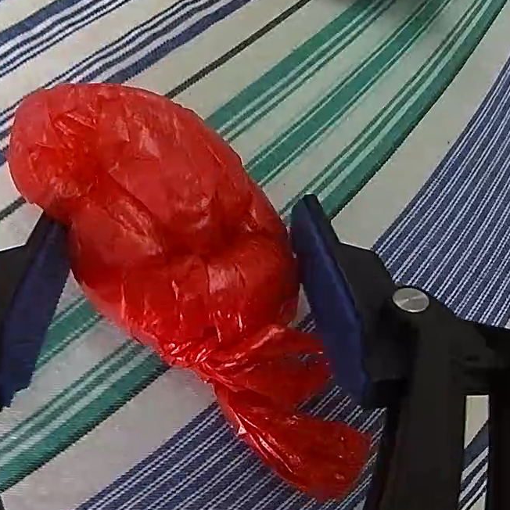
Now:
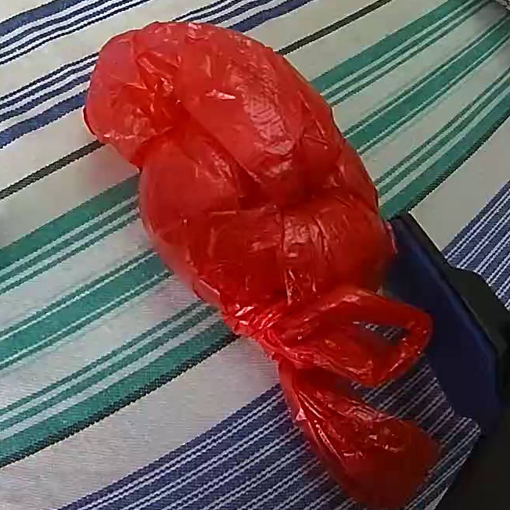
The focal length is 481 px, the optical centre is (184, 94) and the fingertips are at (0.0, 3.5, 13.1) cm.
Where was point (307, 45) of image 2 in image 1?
[213, 71]
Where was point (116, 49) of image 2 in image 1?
[31, 112]
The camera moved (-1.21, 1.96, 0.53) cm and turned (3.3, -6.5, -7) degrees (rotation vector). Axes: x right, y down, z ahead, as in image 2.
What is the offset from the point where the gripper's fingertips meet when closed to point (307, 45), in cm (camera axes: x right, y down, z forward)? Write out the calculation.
Match in image 1: (213, 71)
Lens distortion: small
Corrected for the turn = (213, 71) rotated by (-3.3, 6.5, 7) degrees = (269, 106)
Disparity in y = 106 − 45 = 61 px
Pixels from centre = 106 − 94 = 12 px
Depth = (focal length × move down − pixels from centre × move ahead) / disparity = (481 × 1.96 − 12 × 0.53) / 61 = (942.76 − 6.36) / 61 = 936.4 / 61 = 15.4 cm
Right of the camera = (x − centre x) × depth / focal length = (307 − 184) × 15.4 / 481 = 3.9 cm
Down from the camera = (y − centre y) × depth / focal length = (45 − 94) × 15.4 / 481 = -1.6 cm
From the fingertips = (right, down, depth) − fingertips = (3.9, -1.6, 15.4) − (0.0, 3.5, 13.1) = (3.9, -5.1, 2.3) cm
Is that point where the fingertips would close? no
